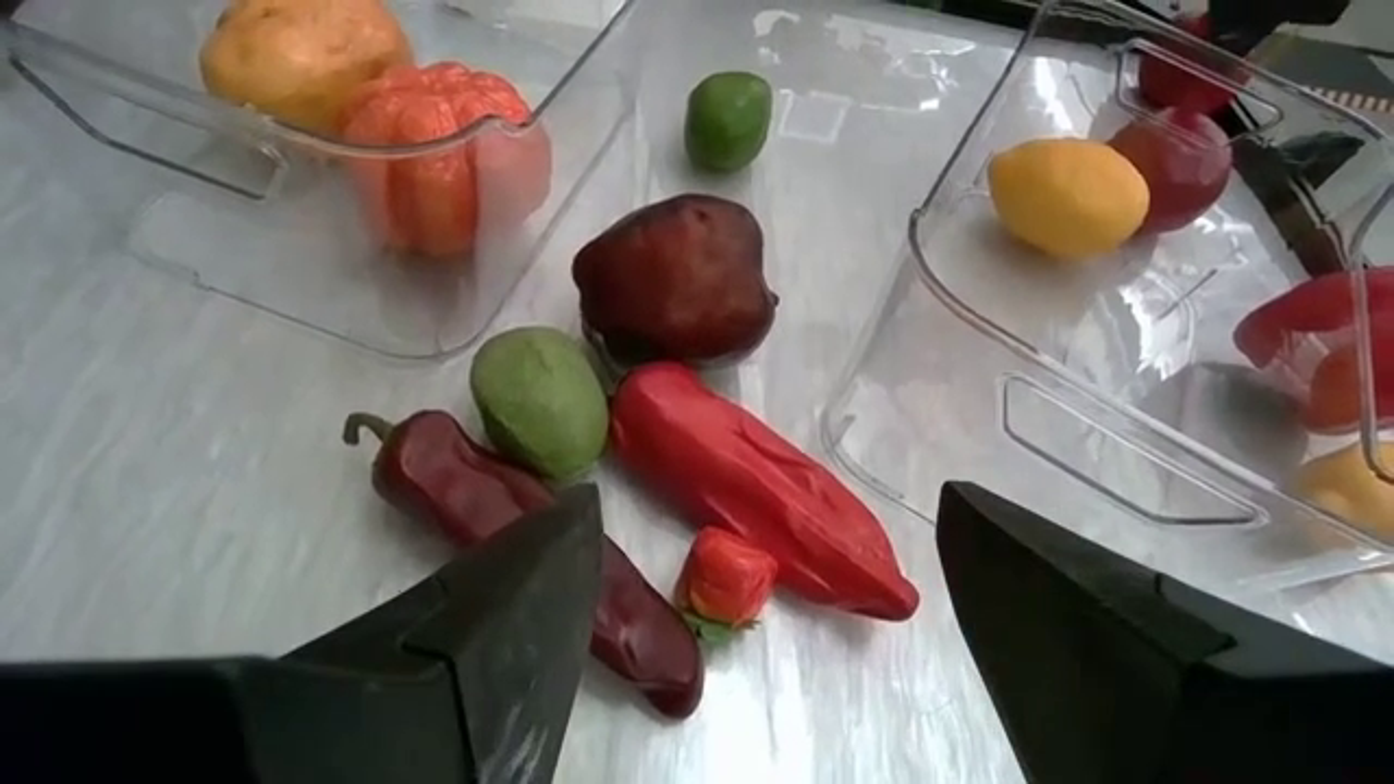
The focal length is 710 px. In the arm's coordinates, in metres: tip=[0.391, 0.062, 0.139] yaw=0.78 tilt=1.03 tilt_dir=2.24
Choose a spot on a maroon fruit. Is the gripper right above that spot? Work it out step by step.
Maroon fruit: at (678, 277)
Going straight down, the gripper lands at: (655, 728)
Gap right in the image ≈ -0.006 m, ignoring height (the point only appears right of the landing spot because of the viewpoint)
Gap up in the image ≈ 0.131 m
Image right, in the arm's axes = (cos(yaw), sin(yaw)) = (cos(0.78), sin(0.78)) = (0.711, 0.703)
Image up, in the arm's axes = (-sin(yaw), cos(yaw)) = (-0.703, 0.711)
Move = gap right * image right + gap up * image up = -0.006 * (0.711, 0.703) + 0.131 * (-0.703, 0.711) = (-0.096, 0.089) m
Goal = tip + move = (0.391, 0.062) + (-0.096, 0.089) = (0.295, 0.151) m
Length of the move = sqrt((-0.096)^2 + 0.089^2) = 0.131 m
Lined up (within 0.02 m)? 0.131 >= 0.02, so no
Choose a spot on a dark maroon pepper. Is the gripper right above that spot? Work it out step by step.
Dark maroon pepper: at (454, 484)
Going straight down, the gripper lands at: (655, 728)
Gap right in the image ≈ -0.068 m
Gap up in the image ≈ 0.056 m
Image right, in the arm's axes = (cos(yaw), sin(yaw)) = (cos(0.78), sin(0.78)) = (0.711, 0.703)
Image up, in the arm's axes = (-sin(yaw), cos(yaw)) = (-0.703, 0.711)
Move = gap right * image right + gap up * image up = -0.068 * (0.711, 0.703) + 0.056 * (-0.703, 0.711) = (-0.088, -0.008) m
Goal = tip + move = (0.391, 0.062) + (-0.088, -0.008) = (0.303, 0.054) m
Length of the move = sqrt((-0.088)^2 + (-0.008)^2) = 0.088 m
Lined up (within 0.02 m)? 0.088 >= 0.02, so no
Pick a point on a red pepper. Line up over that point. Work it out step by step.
Red pepper: at (750, 491)
Going straight down, the gripper lands at: (655, 728)
Gap right in the image ≈ 0.025 m
Gap up in the image ≈ 0.069 m
Image right, in the arm's axes = (cos(yaw), sin(yaw)) = (cos(0.78), sin(0.78)) = (0.711, 0.703)
Image up, in the arm's axes = (-sin(yaw), cos(yaw)) = (-0.703, 0.711)
Move = gap right * image right + gap up * image up = 0.025 * (0.711, 0.703) + 0.069 * (-0.703, 0.711) = (-0.031, 0.067) m
Goal = tip + move = (0.391, 0.062) + (-0.031, 0.067) = (0.360, 0.129) m
Length of the move = sqrt((-0.031)^2 + 0.067^2) = 0.074 m
Lined up before moving (within 0.02 m)? 0.074 >= 0.02, so no
